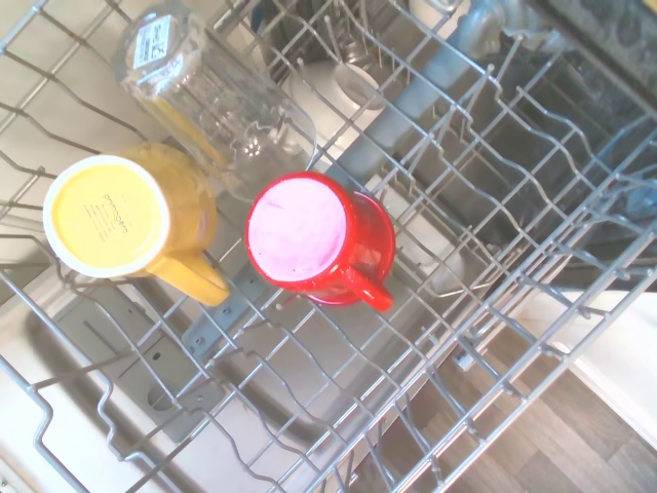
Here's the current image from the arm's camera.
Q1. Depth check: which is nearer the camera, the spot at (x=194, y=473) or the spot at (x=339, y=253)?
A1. The spot at (x=339, y=253)

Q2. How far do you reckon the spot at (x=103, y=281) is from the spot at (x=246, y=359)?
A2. 19.1 cm

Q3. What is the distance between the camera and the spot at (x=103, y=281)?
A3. 72.3 cm

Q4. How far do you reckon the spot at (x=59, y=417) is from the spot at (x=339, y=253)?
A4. 46.5 cm

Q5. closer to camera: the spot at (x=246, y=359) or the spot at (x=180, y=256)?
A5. The spot at (x=180, y=256)

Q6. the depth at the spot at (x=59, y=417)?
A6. 68.2 cm

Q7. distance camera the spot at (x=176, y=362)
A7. 71.7 cm

